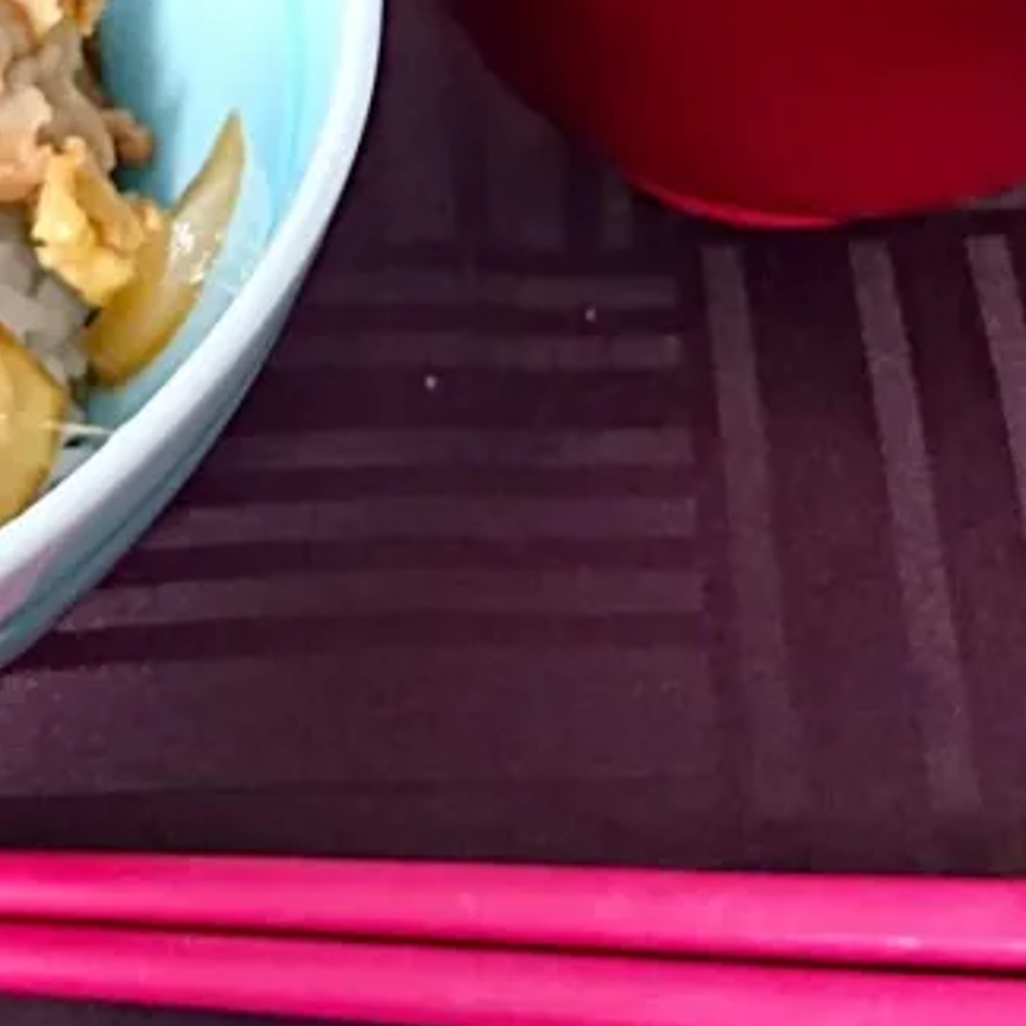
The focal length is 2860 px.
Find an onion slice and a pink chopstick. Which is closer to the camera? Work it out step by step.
Onion slice: pixel (169, 267), depth: about 29.8 cm
Pink chopstick: pixel (486, 907), depth: about 26.8 cm
Compare the depths: 26.8 < 29.8
Answer: pink chopstick
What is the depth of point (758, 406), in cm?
31.1
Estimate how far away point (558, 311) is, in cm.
31.9
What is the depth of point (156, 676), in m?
0.289
